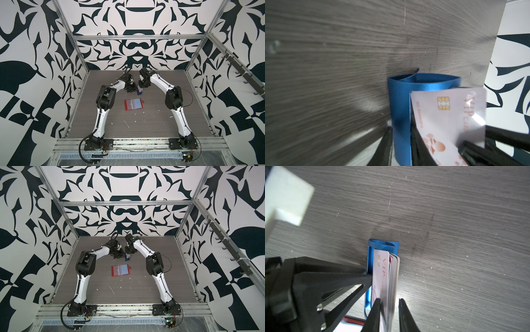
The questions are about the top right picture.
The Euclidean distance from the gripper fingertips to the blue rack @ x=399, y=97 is 4.1 centimetres.
